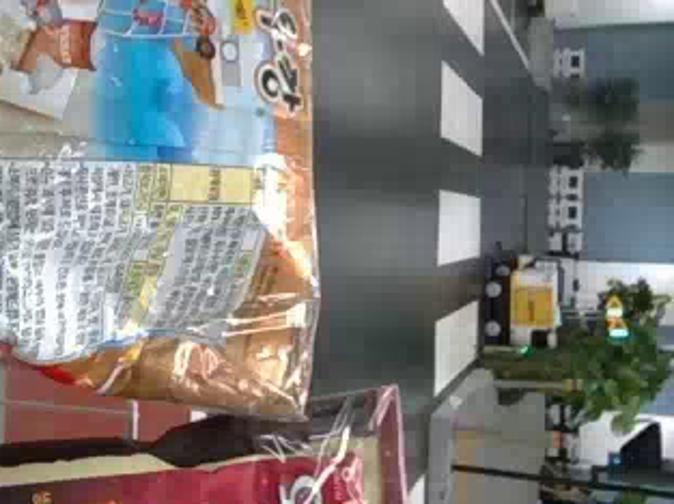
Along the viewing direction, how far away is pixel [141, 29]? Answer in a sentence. Along the camera's viewing axis, pixel [141, 29] is 22.4 centimetres out.
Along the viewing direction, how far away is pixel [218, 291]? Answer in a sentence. Along the camera's viewing axis, pixel [218, 291] is 25.1 centimetres out.
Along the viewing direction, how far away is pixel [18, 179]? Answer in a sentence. Along the camera's viewing axis, pixel [18, 179] is 20.7 centimetres out.
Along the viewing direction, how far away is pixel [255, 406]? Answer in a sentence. Along the camera's viewing axis, pixel [255, 406] is 26.8 centimetres out.
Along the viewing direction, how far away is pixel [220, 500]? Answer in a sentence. Along the camera's viewing axis, pixel [220, 500] is 25.4 centimetres out.
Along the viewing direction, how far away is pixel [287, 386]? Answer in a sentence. Along the camera's viewing axis, pixel [287, 386] is 27.1 centimetres out.
